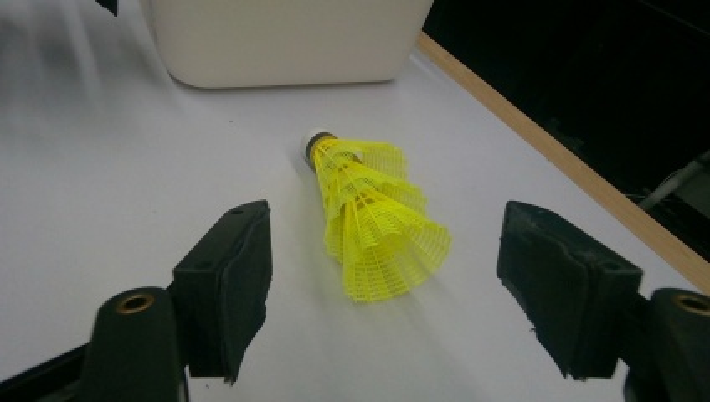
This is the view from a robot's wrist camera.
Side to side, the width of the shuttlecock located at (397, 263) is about 57 mm.
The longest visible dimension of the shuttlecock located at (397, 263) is 105 mm.
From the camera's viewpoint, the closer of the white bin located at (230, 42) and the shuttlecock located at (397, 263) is the shuttlecock.
